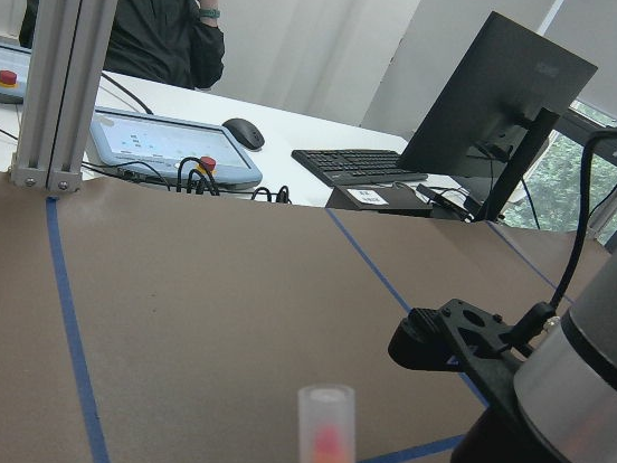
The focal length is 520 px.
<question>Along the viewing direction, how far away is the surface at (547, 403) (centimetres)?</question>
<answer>Approximately 23.6 centimetres.</answer>
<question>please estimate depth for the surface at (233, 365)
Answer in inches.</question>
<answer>Around 18.0 inches.</answer>
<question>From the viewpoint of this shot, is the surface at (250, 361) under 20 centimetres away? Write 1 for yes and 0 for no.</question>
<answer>0</answer>
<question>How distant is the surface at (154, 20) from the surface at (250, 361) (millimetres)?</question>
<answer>Roughly 1289 millimetres in a straight line.</answer>
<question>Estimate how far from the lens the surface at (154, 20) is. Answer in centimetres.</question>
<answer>About 146.7 centimetres from the camera.</answer>
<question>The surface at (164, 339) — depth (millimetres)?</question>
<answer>About 449 millimetres from the camera.</answer>
